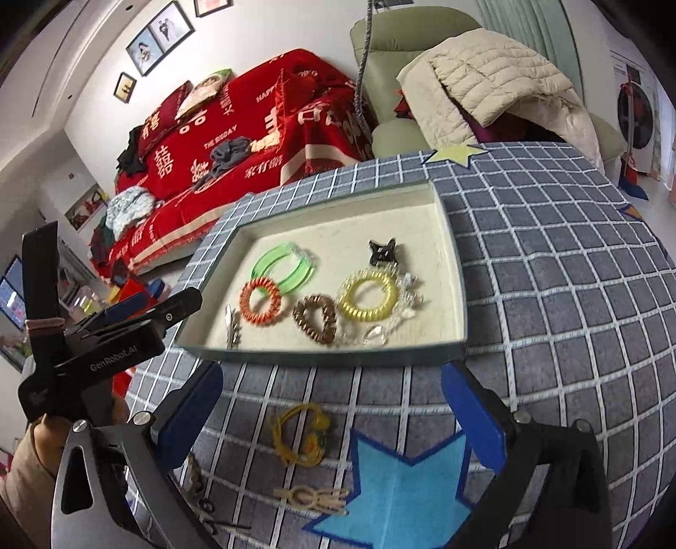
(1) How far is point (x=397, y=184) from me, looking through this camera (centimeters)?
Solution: 28.8 centimeters
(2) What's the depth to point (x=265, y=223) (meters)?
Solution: 0.370 meters
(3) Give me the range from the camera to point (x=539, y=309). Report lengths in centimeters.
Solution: 16.2 centimeters
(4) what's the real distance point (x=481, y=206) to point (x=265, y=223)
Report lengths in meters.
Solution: 0.298 meters
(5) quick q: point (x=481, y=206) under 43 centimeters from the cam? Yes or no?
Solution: Yes
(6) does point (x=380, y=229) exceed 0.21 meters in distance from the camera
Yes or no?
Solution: Yes
